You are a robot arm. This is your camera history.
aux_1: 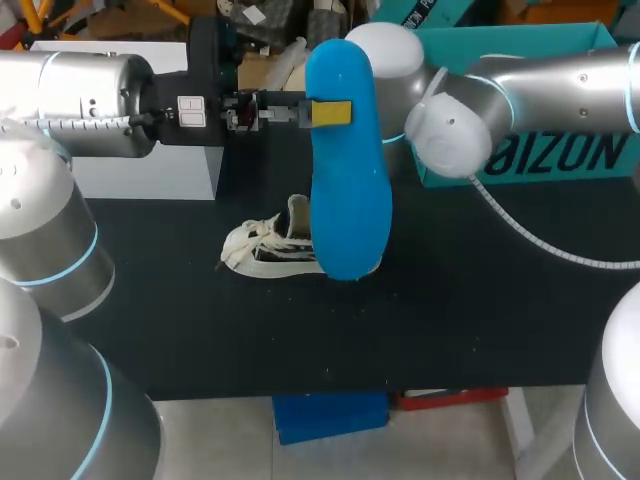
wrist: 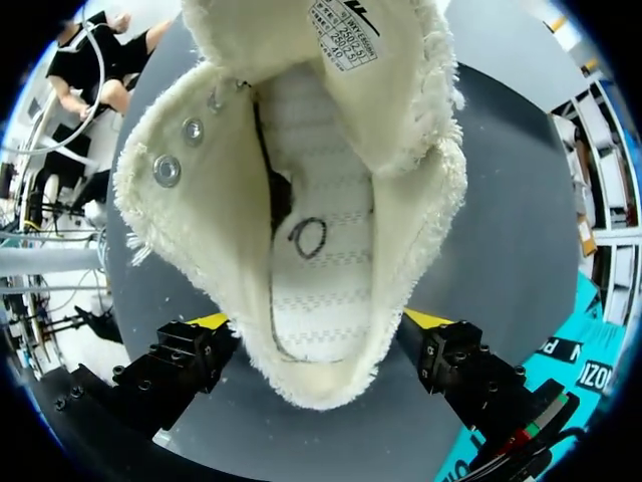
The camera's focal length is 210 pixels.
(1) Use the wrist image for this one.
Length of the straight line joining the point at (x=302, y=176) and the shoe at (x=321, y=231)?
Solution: Close to 3.7 centimetres.
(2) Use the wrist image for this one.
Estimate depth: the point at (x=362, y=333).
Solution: The depth is 12.4 centimetres.
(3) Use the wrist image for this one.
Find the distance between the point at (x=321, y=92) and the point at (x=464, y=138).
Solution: approx 13.2 centimetres
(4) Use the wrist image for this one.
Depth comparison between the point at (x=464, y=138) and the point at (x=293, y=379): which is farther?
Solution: The farther one is the point at (x=464, y=138).
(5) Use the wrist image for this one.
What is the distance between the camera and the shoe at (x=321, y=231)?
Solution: I'd say 12.8 centimetres.
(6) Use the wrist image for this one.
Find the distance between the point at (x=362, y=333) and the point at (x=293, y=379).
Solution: Close to 5.1 centimetres.
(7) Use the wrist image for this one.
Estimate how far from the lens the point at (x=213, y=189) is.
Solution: Roughly 7.3 centimetres from the viewpoint.
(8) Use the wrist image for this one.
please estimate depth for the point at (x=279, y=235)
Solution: I'd say 12.8 centimetres.
